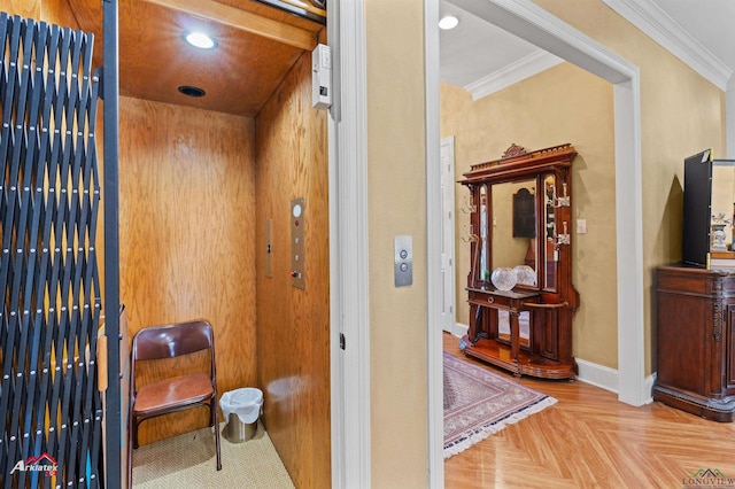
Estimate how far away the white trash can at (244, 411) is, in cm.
212.7
